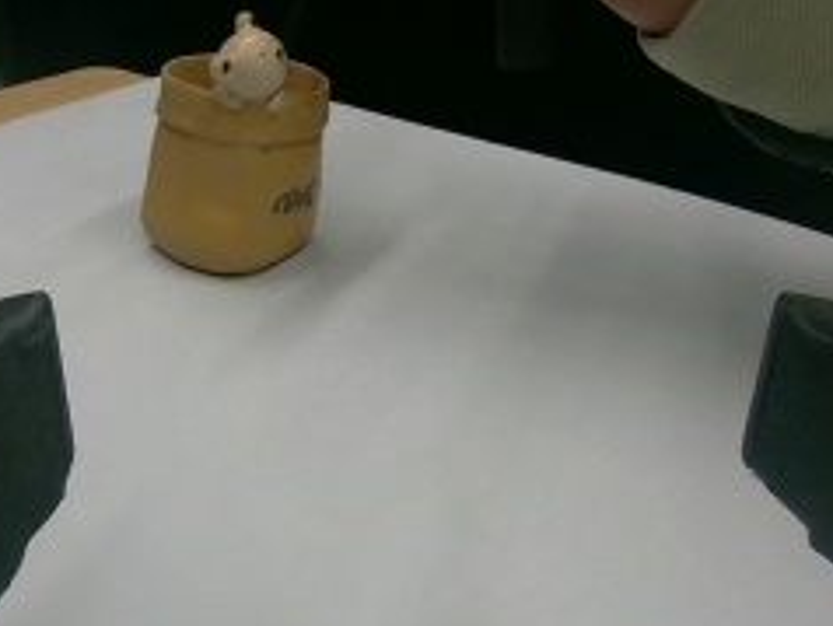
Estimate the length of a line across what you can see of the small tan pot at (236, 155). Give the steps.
Real span ≈ 7.3 cm
Opposite edges: (151, 156), (318, 175)
Apparent span = √((318 − 151)² + (175 − 156)²) = 168 px
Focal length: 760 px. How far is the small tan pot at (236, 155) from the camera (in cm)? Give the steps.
Distance = focal length × real span ÷ apparent span = 760 × 7.3 ÷ 168 = 33.0 cm
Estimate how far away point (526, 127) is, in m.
0.675
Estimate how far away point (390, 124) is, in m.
0.559
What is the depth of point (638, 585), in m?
0.222
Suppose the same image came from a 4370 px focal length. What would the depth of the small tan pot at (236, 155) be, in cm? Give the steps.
Distance = focal length × real span ÷ apparent span = 4370 × 7.3 ÷ 168 = 189.9 cm
